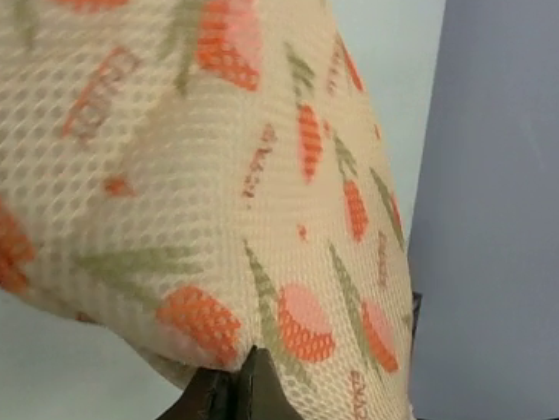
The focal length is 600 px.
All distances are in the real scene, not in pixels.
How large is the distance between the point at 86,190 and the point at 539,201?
0.566 m

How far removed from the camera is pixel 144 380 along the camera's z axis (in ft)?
0.950

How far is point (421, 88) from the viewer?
1.787 feet

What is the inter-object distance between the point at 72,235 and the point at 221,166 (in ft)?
0.112

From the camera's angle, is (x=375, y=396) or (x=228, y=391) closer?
(x=228, y=391)

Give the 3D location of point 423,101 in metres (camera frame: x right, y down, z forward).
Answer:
(0.132, -0.098, 0.553)

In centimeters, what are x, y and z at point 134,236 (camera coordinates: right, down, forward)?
(-2.8, 0.5, 11.7)

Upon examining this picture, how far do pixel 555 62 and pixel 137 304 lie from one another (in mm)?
543

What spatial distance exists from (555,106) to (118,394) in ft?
1.577

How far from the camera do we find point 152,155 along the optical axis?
0.392ft

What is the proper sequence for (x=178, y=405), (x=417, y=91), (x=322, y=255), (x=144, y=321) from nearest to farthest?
1. (x=178, y=405)
2. (x=144, y=321)
3. (x=322, y=255)
4. (x=417, y=91)

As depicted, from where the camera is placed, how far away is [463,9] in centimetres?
58.4

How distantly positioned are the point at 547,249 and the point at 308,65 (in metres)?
0.516

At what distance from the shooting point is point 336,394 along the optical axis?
0.169 m

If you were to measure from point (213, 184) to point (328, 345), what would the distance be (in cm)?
6.9

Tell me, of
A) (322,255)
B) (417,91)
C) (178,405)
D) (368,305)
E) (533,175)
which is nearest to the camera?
(178,405)

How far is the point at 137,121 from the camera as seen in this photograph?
11.9cm

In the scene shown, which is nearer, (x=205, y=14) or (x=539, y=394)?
(x=205, y=14)

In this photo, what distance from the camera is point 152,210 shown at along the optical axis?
118mm

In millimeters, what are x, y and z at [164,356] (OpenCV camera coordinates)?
(-25, 31, 127)

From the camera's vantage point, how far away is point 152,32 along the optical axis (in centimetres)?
11.9

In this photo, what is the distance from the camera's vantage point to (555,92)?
0.563 metres

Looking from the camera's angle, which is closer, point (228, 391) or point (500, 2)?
point (228, 391)
